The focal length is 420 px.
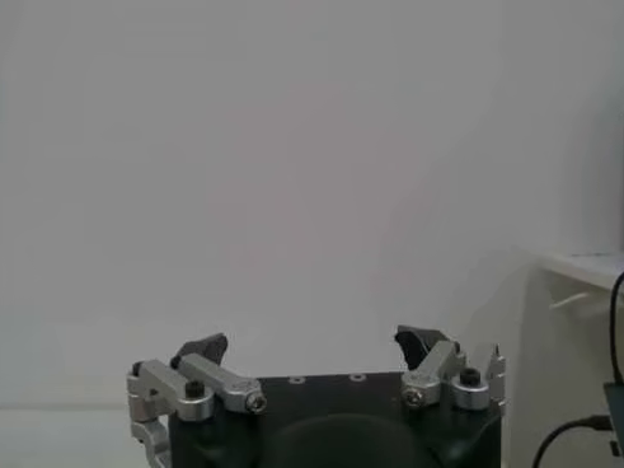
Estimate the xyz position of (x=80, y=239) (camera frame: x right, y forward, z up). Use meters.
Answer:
(-0.340, 0.596, -0.008)

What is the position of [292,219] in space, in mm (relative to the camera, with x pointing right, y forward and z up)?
(-28, 604, 21)

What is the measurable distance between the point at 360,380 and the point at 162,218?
500 mm

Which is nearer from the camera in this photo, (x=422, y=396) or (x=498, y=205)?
(x=422, y=396)

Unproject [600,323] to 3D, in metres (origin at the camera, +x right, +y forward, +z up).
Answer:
(0.368, 0.547, -0.115)

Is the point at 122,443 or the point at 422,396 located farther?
the point at 122,443

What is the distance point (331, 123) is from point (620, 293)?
0.398 m

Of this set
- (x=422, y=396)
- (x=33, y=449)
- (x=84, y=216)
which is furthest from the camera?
(x=84, y=216)

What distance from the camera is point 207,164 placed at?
0.591 m

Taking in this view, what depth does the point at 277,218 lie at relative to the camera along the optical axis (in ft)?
1.977

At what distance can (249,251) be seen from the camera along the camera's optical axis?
607 mm

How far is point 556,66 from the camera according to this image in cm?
59.6

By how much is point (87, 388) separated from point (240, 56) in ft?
1.784

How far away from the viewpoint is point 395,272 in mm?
617

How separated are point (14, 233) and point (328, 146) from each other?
1.563ft

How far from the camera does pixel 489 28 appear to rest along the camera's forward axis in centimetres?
58.7

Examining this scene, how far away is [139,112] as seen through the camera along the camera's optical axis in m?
0.580

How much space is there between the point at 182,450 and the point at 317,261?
0.483 meters

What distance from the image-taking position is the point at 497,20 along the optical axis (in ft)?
1.924

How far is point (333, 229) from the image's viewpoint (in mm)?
607

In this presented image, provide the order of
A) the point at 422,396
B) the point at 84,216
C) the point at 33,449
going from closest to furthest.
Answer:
the point at 422,396
the point at 33,449
the point at 84,216

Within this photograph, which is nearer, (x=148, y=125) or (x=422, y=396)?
(x=422, y=396)

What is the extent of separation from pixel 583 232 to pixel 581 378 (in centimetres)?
20.4
